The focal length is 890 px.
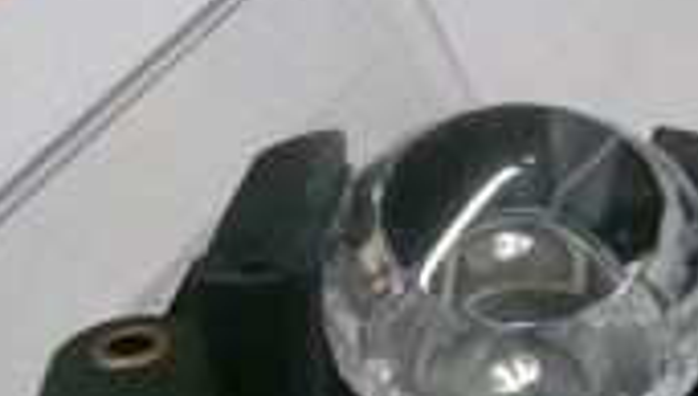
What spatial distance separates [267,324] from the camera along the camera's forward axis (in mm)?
82

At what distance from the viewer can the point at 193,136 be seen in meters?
0.168

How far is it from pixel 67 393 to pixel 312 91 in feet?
0.393

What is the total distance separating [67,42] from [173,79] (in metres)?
0.175

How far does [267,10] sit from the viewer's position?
0.174m

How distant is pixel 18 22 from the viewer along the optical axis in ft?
1.090

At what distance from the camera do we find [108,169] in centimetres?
15.6

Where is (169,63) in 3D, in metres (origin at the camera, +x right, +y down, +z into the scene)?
(-0.030, -0.023, 0.161)

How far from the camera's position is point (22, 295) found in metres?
0.150

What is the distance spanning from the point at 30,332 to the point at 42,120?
158 millimetres

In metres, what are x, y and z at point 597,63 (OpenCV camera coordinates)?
(0.077, -0.041, 0.270)

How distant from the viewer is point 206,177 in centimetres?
17.2

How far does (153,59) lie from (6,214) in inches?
1.46

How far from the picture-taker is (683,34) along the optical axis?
270mm

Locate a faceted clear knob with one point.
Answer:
(520, 295)
